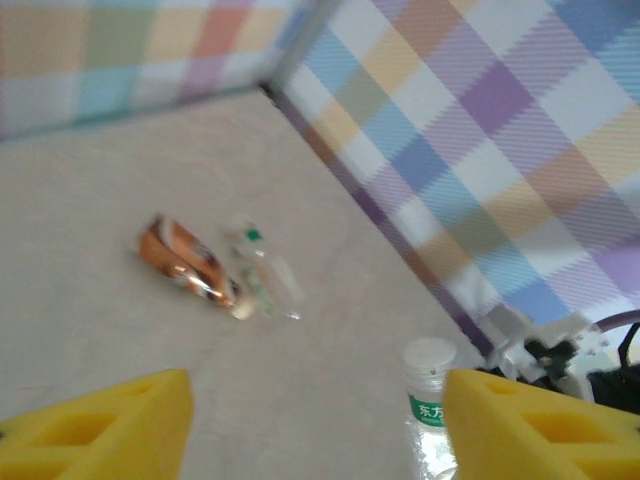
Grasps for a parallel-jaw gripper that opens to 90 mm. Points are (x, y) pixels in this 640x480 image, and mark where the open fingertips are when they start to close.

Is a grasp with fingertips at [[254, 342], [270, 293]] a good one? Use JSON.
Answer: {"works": false, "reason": "off_balance"}

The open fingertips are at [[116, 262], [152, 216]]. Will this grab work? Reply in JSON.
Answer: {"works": false, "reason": "slips"}

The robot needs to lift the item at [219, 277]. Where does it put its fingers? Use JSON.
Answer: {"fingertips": [[197, 307], [221, 259]]}

